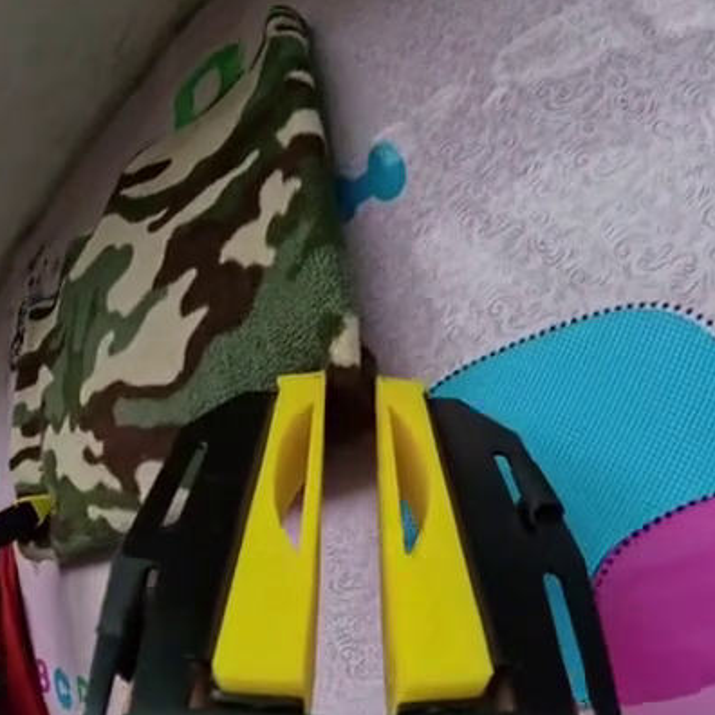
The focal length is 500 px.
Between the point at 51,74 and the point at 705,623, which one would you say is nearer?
the point at 705,623

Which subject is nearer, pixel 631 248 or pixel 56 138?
pixel 631 248

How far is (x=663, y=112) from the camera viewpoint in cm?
17.2

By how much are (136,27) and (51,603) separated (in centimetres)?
61.2

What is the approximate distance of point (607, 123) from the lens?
0.187 metres

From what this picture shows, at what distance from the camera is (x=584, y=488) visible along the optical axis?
17.2 centimetres

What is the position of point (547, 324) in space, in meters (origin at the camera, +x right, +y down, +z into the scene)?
(0.076, -0.014, 0.192)

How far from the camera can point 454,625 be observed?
0.065 meters

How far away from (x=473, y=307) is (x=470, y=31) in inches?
6.20

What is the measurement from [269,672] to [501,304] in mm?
178

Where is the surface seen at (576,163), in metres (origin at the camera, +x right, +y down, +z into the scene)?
(0.092, -0.082, 0.194)

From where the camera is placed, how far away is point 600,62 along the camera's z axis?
19.2 centimetres

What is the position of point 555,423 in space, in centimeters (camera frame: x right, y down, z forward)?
(7.6, 2.5, 18.3)

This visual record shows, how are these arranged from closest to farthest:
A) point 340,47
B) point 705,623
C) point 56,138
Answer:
point 705,623
point 340,47
point 56,138

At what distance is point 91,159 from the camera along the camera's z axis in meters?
0.566

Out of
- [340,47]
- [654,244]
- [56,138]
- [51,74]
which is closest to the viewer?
[654,244]

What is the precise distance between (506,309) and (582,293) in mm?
33

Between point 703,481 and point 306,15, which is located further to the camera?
point 306,15

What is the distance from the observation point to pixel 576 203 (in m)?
0.192

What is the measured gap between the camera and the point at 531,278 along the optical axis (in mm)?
200

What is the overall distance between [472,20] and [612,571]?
276 mm

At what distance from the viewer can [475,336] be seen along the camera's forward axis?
21.2 centimetres

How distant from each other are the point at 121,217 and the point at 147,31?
260 millimetres
